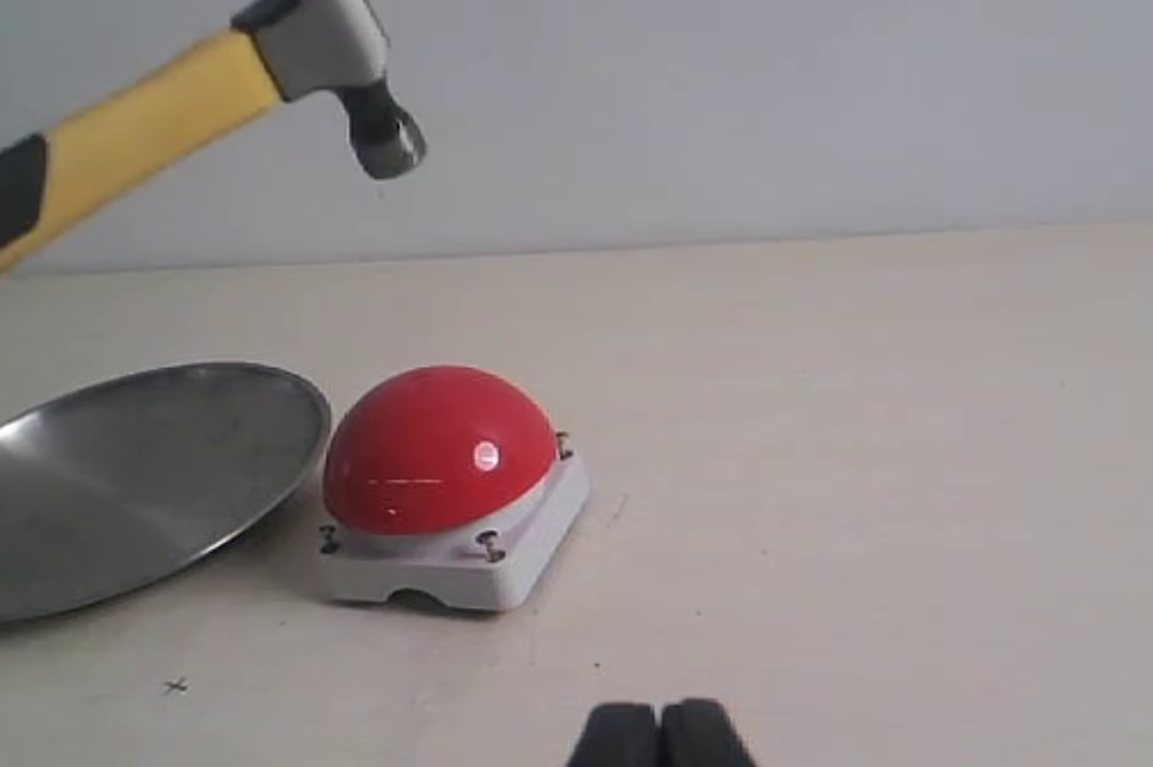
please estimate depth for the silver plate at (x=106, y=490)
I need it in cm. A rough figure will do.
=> It's about 56 cm away.
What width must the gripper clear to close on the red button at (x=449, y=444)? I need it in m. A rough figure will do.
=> The red button at (x=449, y=444): about 0.09 m.
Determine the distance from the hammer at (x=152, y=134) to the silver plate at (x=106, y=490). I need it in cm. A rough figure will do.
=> ~26 cm
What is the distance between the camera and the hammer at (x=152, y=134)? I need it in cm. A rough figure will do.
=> It's about 35 cm away.
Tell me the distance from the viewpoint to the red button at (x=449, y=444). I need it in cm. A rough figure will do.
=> I'd say 40 cm.
